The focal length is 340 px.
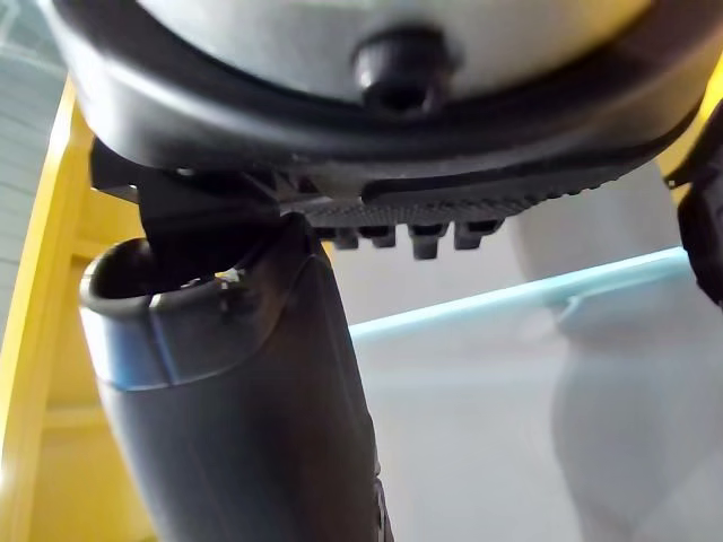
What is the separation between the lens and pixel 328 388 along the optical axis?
0.073m

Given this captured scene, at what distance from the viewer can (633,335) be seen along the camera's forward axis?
0.589 feet

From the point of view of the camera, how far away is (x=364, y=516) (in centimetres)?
8.3

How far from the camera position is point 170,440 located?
61 mm

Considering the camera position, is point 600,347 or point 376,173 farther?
point 600,347

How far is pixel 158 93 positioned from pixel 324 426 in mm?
66

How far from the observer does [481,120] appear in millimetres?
56

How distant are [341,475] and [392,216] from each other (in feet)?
0.205

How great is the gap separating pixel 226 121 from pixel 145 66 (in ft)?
0.041

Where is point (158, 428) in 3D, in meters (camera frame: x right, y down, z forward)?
(-0.037, 0.027, 0.060)

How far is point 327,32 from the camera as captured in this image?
0.045 m

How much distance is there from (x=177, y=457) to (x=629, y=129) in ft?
0.322

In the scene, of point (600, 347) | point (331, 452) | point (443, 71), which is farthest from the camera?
point (600, 347)

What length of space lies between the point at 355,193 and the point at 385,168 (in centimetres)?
1.5

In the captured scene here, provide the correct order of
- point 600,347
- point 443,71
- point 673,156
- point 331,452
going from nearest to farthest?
point 443,71 → point 331,452 → point 673,156 → point 600,347

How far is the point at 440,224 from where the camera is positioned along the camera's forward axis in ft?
0.326

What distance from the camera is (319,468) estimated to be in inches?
2.76

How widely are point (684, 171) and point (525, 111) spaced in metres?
0.110

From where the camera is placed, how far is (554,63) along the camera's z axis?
0.050m

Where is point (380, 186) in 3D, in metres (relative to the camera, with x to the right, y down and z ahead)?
(0.002, -0.019, 0.072)

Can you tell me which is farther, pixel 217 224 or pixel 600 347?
pixel 600 347

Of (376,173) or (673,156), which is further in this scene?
(673,156)

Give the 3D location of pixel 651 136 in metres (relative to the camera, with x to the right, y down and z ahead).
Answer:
(0.051, -0.025, 0.061)
